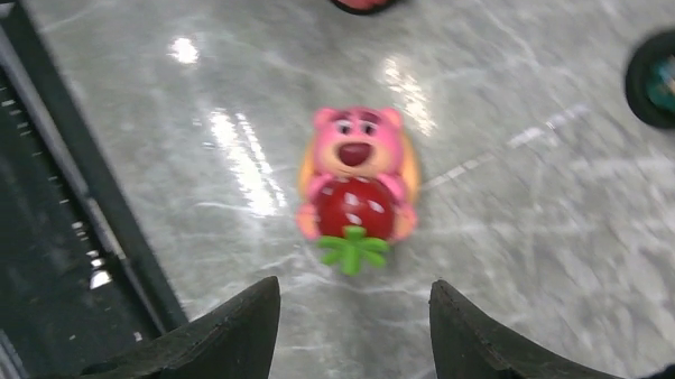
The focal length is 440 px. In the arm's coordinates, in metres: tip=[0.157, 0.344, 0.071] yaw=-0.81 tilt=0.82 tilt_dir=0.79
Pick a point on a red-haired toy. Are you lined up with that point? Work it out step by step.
Red-haired toy: pixel (671, 76)
Spot straight below the gripper: (362, 266)
Gap right in the image ~ 0.132 m
Gap up in the image ~ 0.083 m
Image right, in the arm's axes = (cos(yaw), sin(yaw)) = (cos(-0.81), sin(-0.81)) = (0.689, -0.724)
Image up, in the arm's axes = (-sin(yaw), cos(yaw)) = (0.724, 0.689)
Move = gap right * image right + gap up * image up = 0.132 * (0.689, -0.724) + 0.083 * (0.724, 0.689) = (0.151, -0.038) m
Target = tip + move = (0.157, 0.344) + (0.151, -0.038) = (0.308, 0.306) m
Length of the move = sqrt(0.151**2 + (-0.038)**2) = 0.156 m
Lined up (within 0.02 m)? 0.156 >= 0.02, so no
